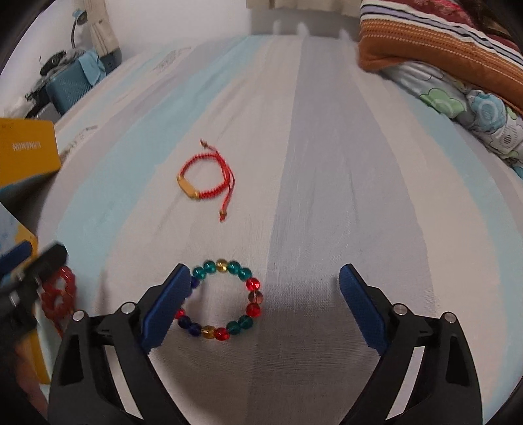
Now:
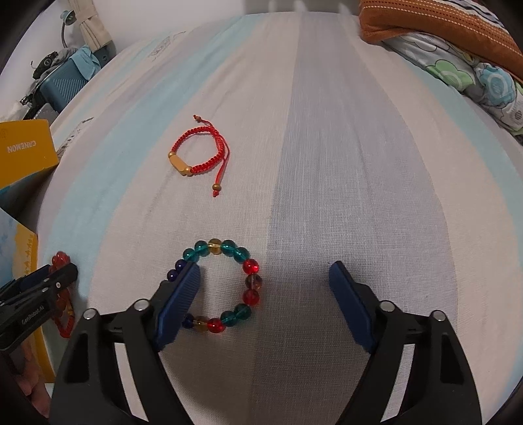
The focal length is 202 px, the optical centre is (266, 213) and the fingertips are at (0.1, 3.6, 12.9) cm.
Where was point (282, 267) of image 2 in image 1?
[279, 284]
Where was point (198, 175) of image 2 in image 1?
[205, 200]
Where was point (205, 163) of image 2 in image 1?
[212, 189]
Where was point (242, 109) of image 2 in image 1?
[246, 137]
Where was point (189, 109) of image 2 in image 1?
[195, 131]
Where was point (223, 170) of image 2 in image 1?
[229, 197]
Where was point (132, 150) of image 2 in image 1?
[140, 167]
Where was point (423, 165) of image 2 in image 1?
[408, 196]
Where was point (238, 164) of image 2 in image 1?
[242, 193]
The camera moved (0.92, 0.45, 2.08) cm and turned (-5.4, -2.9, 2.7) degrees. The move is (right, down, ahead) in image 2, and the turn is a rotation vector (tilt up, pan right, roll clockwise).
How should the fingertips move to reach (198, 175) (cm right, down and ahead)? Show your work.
Same point in image 1: (205, 200)
Lens distortion: too large to triangulate
Depth by eye ≈ 16.2 cm
Right of the camera ≈ -5.8 cm
Down from the camera ≈ -3.2 cm
From the fingertips = (right, down, depth) - fingertips = (-5.8, -3.2, 16.2) - (0.1, 3.6, 12.9) = (-5.9, -6.8, 3.3) cm
Between the fingers? no
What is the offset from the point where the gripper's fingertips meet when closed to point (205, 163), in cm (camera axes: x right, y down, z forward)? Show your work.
Same point in image 1: (212, 189)
Lens distortion: too large to triangulate
Depth by eye ≈ 15.9 cm
Right of the camera ≈ -5.1 cm
Down from the camera ≈ -4.2 cm
From the fingertips = (right, down, depth) - fingertips = (-5.1, -4.2, 15.9) - (0.1, 3.6, 12.9) = (-5.2, -7.8, 3.0) cm
Between the fingers? no
